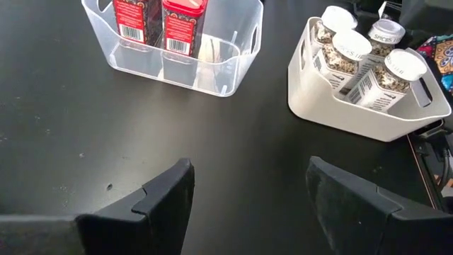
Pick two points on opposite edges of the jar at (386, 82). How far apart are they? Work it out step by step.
Actual size ≈ 5.4 cm
Endpoints: (372, 68), (401, 98)
Size in pixels = sqrt((401 - 372)^2 + (98 - 68)^2) = 42 px
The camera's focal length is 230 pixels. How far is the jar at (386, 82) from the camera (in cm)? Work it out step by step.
Depth = focal length * actual size / size in pixels = 230 * 5.4 / 42 = 29.6 cm
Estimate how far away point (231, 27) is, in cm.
36.1
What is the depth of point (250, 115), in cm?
31.5
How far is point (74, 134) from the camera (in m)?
0.242
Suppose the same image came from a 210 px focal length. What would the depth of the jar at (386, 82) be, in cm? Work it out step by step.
Depth = focal length * actual size / size in pixels = 210 * 5.4 / 42 = 27.0 cm
